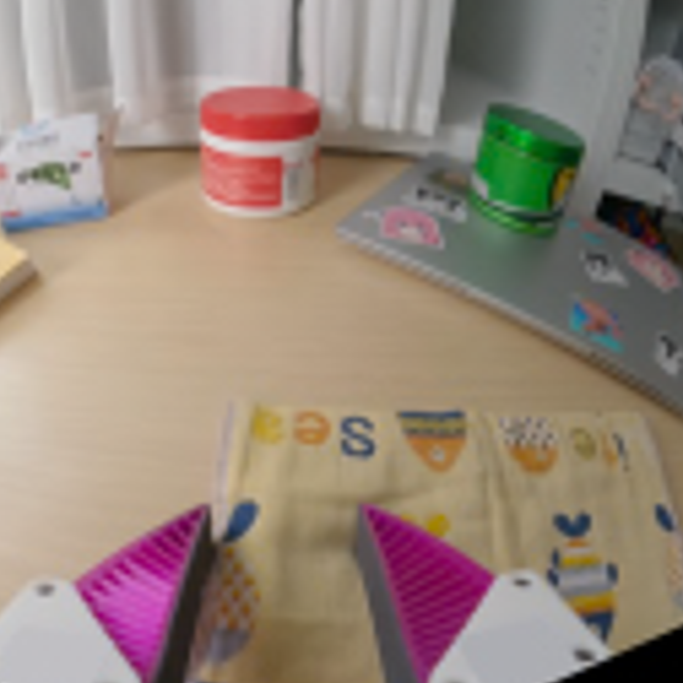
**Question:** Could you estimate how far point (604,230) is from the camera, in centimeters?
**Answer:** 41.0

**Question:** I'd like to know which is nearer the camera: point (132,94) or point (523,18).
**Answer:** point (132,94)

**Question:** Distance of point (84,192) from the lens, in centimeters?
**Answer:** 32.6

